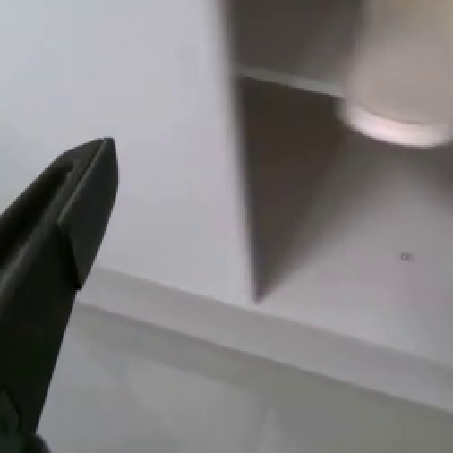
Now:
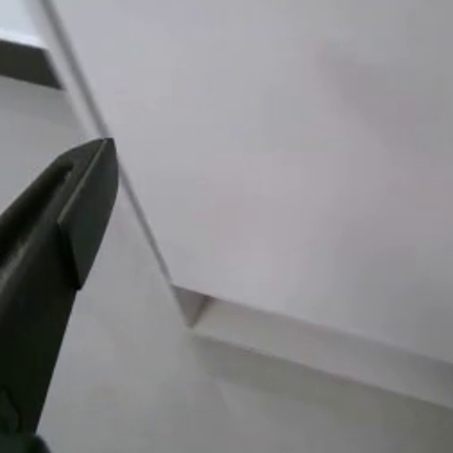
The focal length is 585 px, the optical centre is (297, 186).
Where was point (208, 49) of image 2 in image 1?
out of view
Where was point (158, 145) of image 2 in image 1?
out of view
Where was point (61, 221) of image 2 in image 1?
on the gripper
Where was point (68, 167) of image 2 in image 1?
on the gripper
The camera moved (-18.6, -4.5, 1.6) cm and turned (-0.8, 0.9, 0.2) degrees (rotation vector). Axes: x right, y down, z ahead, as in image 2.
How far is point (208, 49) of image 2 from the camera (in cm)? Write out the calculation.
Same point in image 1: out of view, so can't triangulate
Estimated depth ≈ 28.3 cm
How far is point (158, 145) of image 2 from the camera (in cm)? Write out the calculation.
Same point in image 1: out of view, so can't triangulate
Estimated depth ≈ 36.5 cm
